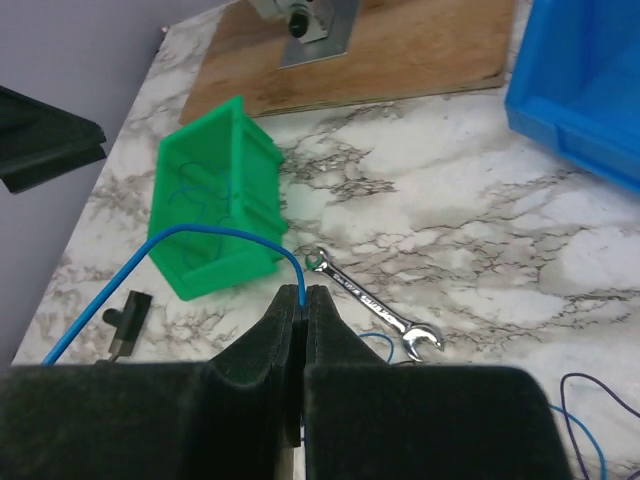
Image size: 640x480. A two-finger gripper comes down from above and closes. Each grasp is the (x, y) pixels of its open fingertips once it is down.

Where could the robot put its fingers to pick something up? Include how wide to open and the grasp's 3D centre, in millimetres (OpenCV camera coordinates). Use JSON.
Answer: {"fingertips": [[134, 286], [151, 338]], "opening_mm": 39, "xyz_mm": [-98, 37, 212]}

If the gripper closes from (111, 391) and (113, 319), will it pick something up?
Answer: No

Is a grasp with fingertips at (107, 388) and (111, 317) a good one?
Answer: No

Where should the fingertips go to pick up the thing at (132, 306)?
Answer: [[119, 364], [143, 290]]

